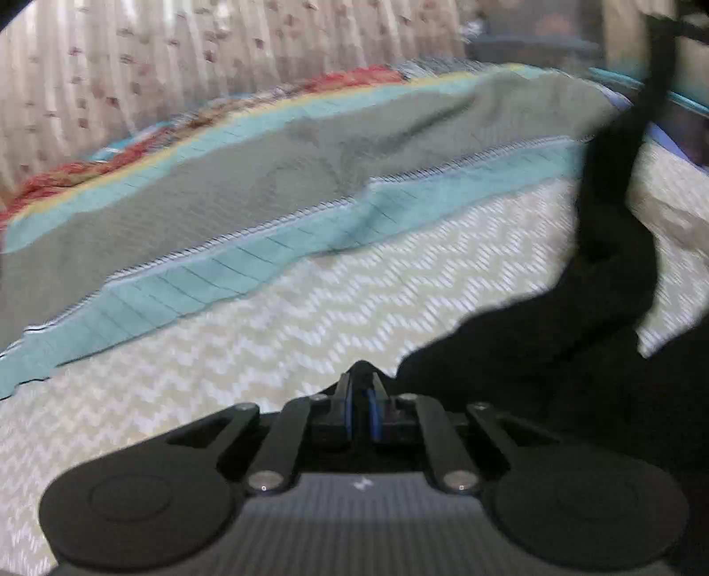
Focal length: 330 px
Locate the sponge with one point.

not in the image

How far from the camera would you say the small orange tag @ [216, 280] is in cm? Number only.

small orange tag not visible

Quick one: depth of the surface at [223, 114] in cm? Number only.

64.5

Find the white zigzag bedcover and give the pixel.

[266, 346]

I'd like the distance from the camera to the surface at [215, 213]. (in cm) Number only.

38.1

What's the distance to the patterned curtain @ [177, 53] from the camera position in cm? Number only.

70.8

